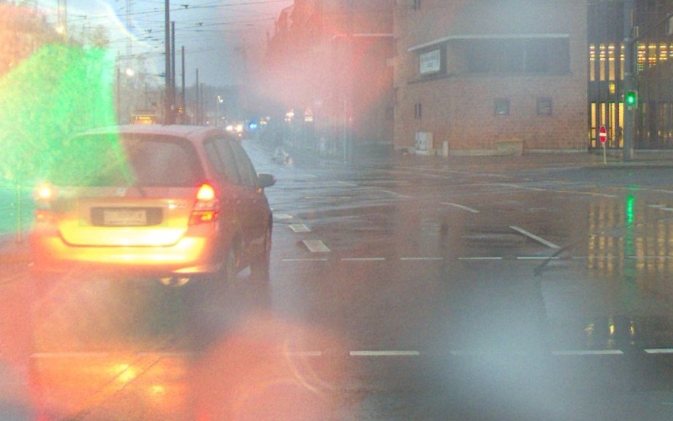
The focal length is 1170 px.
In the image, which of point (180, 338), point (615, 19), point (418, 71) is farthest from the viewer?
point (418, 71)

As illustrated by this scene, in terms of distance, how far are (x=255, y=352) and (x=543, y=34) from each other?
2330 inches

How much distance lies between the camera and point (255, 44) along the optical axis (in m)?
9.56

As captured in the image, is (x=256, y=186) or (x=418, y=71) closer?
(x=256, y=186)

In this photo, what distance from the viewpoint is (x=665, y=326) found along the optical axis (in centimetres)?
892

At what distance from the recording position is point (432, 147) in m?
70.8

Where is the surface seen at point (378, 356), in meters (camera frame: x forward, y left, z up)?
(7.87, -0.28, -0.92)

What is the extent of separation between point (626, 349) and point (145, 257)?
384 centimetres

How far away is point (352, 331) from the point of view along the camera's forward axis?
8.70 metres

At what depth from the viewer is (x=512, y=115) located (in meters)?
65.8

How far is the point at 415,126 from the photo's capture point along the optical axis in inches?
3024

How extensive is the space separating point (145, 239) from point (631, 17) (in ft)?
167

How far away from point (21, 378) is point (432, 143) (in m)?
62.2

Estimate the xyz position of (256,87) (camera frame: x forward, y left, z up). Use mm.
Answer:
(9568, 643, 948)

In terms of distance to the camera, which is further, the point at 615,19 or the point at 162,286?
the point at 615,19

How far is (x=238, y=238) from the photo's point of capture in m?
9.86

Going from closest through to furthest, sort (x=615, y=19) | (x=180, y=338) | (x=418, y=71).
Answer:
(x=180, y=338), (x=615, y=19), (x=418, y=71)

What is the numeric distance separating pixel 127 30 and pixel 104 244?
163cm

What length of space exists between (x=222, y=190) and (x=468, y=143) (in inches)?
2258

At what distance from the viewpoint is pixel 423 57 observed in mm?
74918

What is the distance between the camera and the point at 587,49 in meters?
64.9

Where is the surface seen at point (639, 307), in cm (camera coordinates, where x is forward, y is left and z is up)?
(999, -261, -80)

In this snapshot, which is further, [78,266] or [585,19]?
[585,19]
